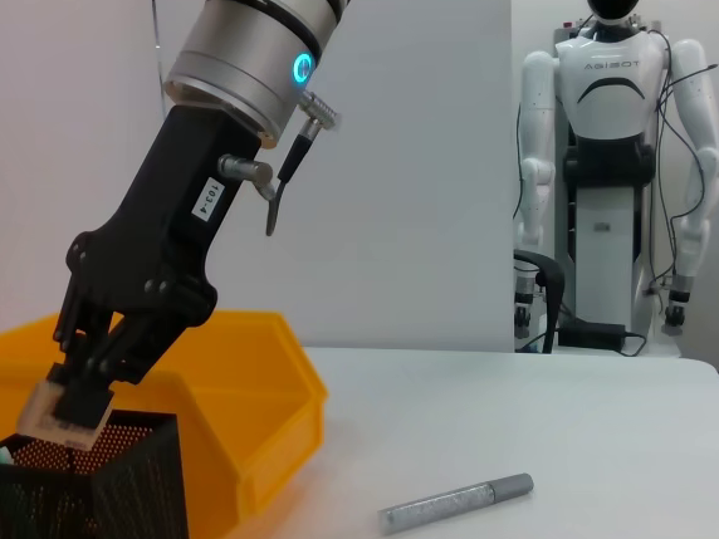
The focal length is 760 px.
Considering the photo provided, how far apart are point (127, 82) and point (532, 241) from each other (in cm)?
177.1

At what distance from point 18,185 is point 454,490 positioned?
0.449 m

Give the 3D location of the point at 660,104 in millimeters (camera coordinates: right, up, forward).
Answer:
(875, 480, 2261)

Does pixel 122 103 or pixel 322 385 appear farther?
pixel 122 103

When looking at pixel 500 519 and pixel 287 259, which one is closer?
pixel 500 519

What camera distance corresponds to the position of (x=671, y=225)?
227.9 cm

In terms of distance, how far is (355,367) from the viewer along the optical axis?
816mm

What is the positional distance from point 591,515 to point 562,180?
2.151m

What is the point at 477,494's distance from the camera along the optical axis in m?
0.506

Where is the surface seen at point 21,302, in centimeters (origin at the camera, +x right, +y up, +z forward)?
(-29.6, -2.9, 67.3)

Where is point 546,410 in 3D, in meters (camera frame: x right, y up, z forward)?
(0.163, -0.123, 0.674)

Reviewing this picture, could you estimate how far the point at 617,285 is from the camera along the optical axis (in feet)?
8.282

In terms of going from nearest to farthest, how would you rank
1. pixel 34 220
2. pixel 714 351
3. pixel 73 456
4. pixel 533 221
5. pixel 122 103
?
pixel 73 456 < pixel 34 220 < pixel 122 103 < pixel 533 221 < pixel 714 351

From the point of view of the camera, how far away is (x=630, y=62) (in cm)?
220.0

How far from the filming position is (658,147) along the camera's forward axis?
2.366m

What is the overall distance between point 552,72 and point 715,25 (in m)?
0.620

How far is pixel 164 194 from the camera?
36.6 cm

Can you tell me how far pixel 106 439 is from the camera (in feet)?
1.362

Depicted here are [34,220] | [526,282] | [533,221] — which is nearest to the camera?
[34,220]

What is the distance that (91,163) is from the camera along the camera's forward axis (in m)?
0.765

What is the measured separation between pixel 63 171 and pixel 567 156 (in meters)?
1.948

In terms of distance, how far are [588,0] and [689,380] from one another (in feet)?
5.438
